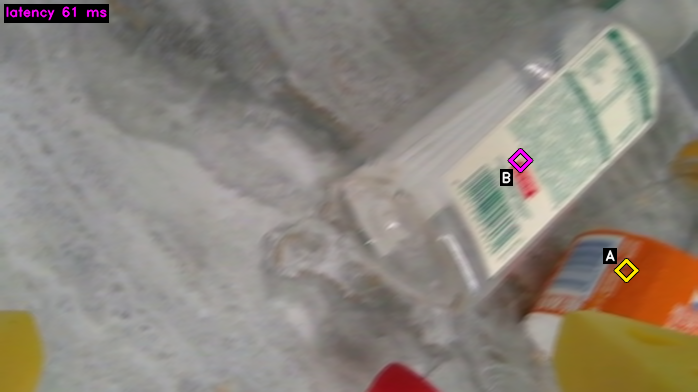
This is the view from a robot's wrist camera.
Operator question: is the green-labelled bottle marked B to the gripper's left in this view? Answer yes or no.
No.
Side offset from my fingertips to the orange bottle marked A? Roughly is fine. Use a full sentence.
The side-to-side move that centers the gripper on the orange bottle marked A is 14cm right.
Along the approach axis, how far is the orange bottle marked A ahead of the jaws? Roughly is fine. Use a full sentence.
Ignoring sideways offset, the orange bottle marked A is ahead of the fingertips along the gripper's pointing direction by 10cm.
